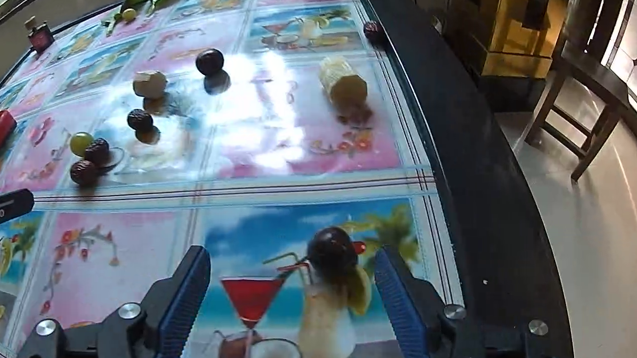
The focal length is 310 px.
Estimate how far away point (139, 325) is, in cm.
6.8
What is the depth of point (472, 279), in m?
0.136
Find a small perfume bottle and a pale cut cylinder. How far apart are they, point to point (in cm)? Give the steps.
Small perfume bottle: at (43, 39), depth ~ 50.1 cm
Pale cut cylinder: at (345, 89), depth ~ 22.2 cm
Offset in the image plane ~ 68.2 cm
Depth offset = 50.1 - 22.2 = 27.9 cm
Straight-line distance = sqrt(offset in the image plane**2 + depth offset**2) = sqrt(68.2**2 + 27.9**2) = 73.7 cm
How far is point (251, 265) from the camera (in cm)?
16.6
